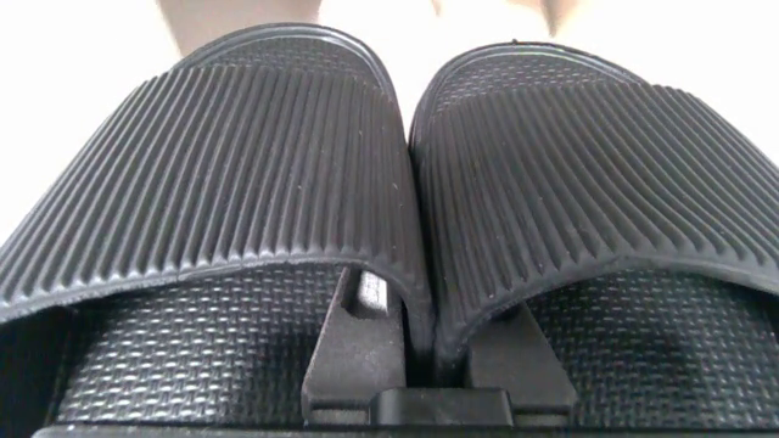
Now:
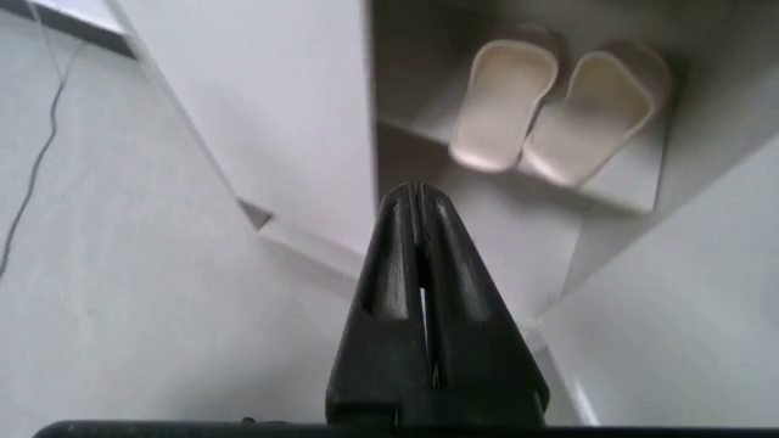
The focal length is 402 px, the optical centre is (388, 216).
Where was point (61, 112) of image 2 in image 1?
out of view
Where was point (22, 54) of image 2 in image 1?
out of view
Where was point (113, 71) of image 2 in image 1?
out of view
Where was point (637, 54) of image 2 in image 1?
out of view
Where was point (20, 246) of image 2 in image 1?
out of view
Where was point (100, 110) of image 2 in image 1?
out of view
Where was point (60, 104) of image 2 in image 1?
out of view
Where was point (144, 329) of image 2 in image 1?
out of view
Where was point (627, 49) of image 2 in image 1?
out of view
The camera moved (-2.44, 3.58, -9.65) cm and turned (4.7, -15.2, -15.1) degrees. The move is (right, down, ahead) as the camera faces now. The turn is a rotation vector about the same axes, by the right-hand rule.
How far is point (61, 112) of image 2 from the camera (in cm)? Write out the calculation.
Match in image 1: out of view, so can't triangulate
Depth by eye: about 104.3 cm
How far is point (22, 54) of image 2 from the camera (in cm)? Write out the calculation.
Match in image 1: out of view, so can't triangulate
Depth by eye: about 114.2 cm
